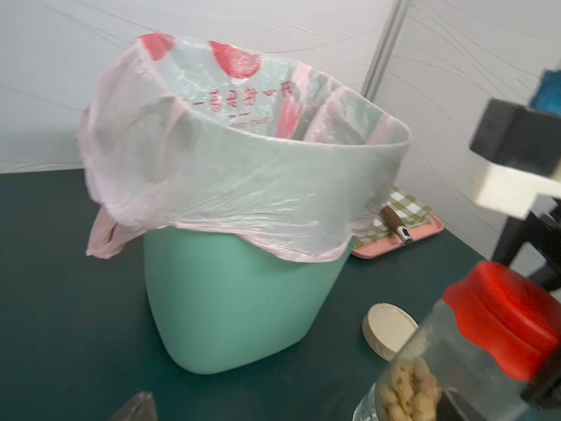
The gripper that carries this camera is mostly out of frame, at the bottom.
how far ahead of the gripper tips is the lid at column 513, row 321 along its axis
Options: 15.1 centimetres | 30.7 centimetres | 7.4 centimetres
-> 7.4 centimetres
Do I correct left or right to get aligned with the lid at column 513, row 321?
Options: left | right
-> right
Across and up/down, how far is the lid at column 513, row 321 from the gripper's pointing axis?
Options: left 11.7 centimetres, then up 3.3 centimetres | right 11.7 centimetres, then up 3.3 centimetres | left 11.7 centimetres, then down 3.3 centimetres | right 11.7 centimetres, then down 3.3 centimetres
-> right 11.7 centimetres, then down 3.3 centimetres
